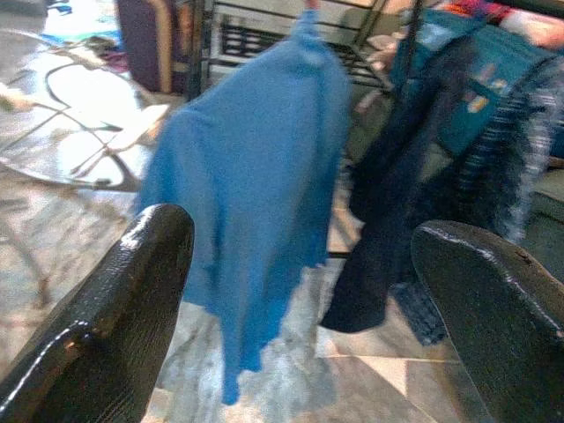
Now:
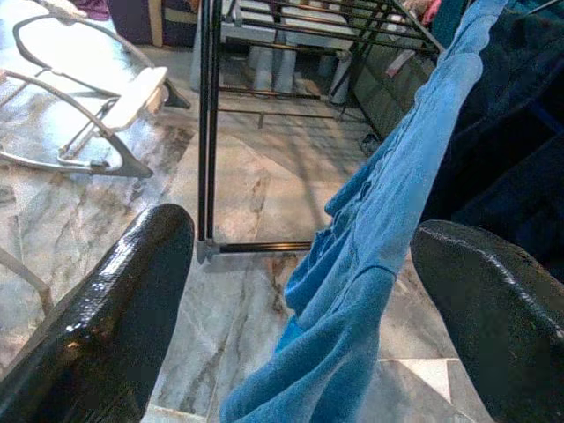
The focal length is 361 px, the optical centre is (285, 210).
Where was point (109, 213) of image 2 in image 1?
[107, 222]
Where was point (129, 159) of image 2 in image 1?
[129, 176]
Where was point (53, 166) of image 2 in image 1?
[64, 182]
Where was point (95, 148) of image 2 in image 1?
[102, 169]
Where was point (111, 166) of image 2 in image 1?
[113, 183]
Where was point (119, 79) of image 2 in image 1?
[128, 117]
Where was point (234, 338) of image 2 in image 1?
[206, 328]
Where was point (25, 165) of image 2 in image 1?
[41, 181]
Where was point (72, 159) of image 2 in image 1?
[81, 178]
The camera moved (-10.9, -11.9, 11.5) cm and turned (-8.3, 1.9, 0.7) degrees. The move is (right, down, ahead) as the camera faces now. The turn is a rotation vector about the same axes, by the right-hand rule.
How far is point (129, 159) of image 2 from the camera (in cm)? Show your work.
Match in image 1: (129, 176)
Lens distortion: small
Corrected for the turn = (129, 176) rotated by (8.3, -1.9, -0.7) degrees = (110, 123)
Shift in y = 123 - 159 = -36 px
Pixels from centre = 123 - 210 = -87 px
Depth = (focal length * move down - pixels from centre * move ahead) / shift = (361 * (-11.9) - (-87) * 11.5) / (-36) = (-4295.9 - (-1000.5)) / (-36) = -3295.4 / (-36) = 91.5 cm
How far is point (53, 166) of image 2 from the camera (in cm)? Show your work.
Match in image 1: (64, 182)
Lens distortion: small
Corrected for the turn = (64, 182) rotated by (8.3, -1.9, -0.7) degrees = (41, 130)
Shift in y = 130 - 166 = -36 px
Pixels from centre = 130 - 210 = -80 px
Depth = (focal length * move down - pixels from centre * move ahead) / shift = (361 * (-11.9) - (-80) * 11.5) / (-36) = (-4295.9 - (-920)) / (-36) = -3375.9 / (-36) = 93.8 cm
